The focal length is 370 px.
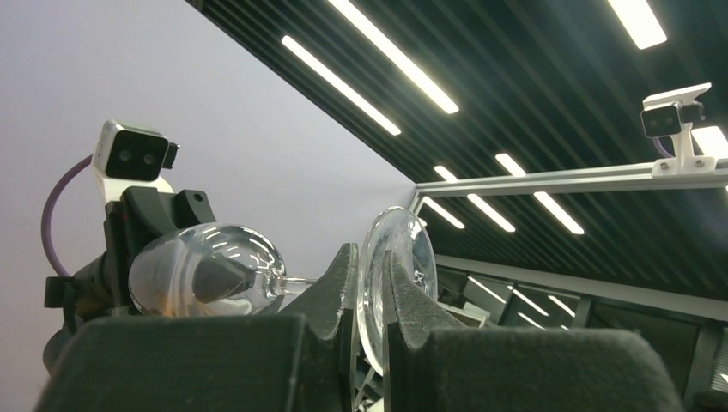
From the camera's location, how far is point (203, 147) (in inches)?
30.23

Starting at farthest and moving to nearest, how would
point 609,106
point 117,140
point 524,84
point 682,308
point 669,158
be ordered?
1. point 682,308
2. point 524,84
3. point 609,106
4. point 669,158
5. point 117,140

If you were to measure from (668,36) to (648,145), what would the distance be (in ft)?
2.207

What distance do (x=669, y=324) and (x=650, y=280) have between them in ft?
1.314

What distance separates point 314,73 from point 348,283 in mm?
3133

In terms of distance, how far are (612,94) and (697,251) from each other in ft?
5.590

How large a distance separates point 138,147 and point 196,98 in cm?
53.1

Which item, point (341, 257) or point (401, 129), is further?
point (401, 129)

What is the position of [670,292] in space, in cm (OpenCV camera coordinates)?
(272.2, 75.0, 332.7)

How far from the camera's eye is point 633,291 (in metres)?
3.528

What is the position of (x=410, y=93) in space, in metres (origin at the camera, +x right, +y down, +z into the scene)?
(0.283, -0.816, 2.610)

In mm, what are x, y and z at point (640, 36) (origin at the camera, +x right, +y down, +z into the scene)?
(1050, -675, 1426)

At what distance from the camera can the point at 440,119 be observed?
2696 millimetres

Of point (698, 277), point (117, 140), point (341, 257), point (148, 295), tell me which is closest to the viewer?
point (341, 257)

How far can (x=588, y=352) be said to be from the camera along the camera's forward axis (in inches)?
1.26

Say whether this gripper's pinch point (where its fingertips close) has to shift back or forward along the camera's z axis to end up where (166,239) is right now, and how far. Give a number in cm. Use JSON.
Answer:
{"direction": "forward", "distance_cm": 5.9}

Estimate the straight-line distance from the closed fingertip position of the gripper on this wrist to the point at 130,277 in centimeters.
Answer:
16.0

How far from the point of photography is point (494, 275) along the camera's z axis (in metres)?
4.560

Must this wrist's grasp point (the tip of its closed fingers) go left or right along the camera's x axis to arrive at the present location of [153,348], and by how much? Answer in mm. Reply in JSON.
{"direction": "left", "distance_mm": 18}

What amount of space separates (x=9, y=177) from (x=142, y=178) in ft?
1.765

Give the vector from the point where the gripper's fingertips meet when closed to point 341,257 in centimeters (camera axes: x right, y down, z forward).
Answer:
(-1.0, -0.2, -2.0)

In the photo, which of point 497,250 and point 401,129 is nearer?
point 401,129

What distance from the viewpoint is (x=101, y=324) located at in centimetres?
3.3

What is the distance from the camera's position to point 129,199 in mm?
263

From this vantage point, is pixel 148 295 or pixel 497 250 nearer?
pixel 148 295

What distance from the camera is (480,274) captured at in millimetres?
4733

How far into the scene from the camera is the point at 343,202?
0.927 metres
